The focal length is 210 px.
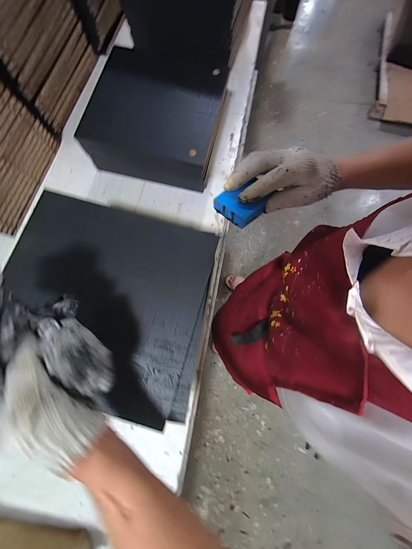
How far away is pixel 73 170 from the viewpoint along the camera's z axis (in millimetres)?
554

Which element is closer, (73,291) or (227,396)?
(73,291)

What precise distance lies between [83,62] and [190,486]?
5.811 ft

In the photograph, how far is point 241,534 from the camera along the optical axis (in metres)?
1.069

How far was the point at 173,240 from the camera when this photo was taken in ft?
1.036

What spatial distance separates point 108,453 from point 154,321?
0.459 feet

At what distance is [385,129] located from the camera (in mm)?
1535

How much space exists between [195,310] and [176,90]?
52.1 centimetres

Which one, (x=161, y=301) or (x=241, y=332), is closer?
(x=161, y=301)

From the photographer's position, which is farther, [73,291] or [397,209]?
[73,291]

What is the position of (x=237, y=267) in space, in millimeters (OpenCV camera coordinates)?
(201, -42, 1359)

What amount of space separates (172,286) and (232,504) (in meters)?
1.433

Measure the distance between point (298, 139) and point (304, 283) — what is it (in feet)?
5.573

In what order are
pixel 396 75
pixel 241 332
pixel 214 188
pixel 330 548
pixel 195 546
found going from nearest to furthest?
pixel 195 546 → pixel 241 332 → pixel 214 188 → pixel 330 548 → pixel 396 75

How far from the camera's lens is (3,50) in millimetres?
400

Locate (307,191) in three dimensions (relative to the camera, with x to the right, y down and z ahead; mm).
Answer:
(125, -103, 261)

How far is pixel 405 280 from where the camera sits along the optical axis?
17.2 cm

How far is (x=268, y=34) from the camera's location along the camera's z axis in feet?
5.462

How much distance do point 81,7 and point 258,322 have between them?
87.8cm

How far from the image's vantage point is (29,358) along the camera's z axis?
0.577ft

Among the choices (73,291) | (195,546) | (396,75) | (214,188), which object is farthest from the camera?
(396,75)

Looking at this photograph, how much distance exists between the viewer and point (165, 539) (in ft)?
0.586

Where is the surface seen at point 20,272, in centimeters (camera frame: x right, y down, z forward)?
(-26.0, -0.4, 29.9)
